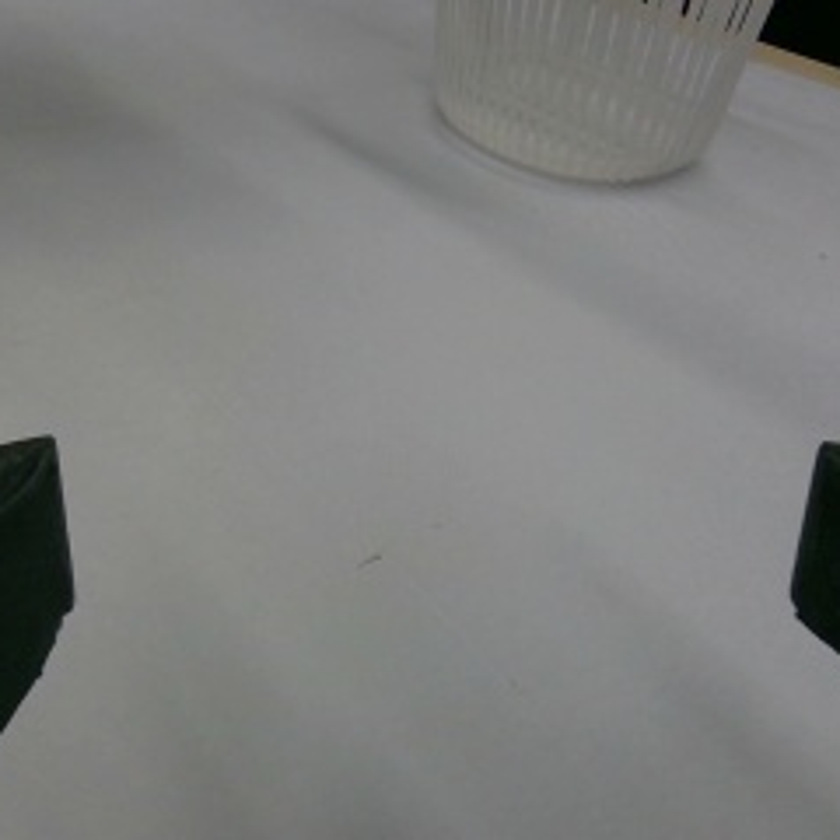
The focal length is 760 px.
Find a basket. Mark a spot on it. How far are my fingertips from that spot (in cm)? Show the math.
Where the fingertips would meet: pixel (426, 463), depth ≈ 11.2 cm
Basket: pixel (586, 78), depth ≈ 28.4 cm
Forward = object depth - fingertip depth = 28.4 - 11.2 = 17.2 cm
Right of the fingertips ≈ 7.4 cm
Down from the fingertips ≈ -13.4 cm
Total distance = sqrt(forward^2 + right^2 + down^2) = sqrt(17.2^2 + 7.4^2 + (-13.4)^2) = 23.0 cm
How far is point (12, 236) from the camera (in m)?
0.268
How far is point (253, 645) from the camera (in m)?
0.160
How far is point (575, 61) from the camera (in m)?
0.277
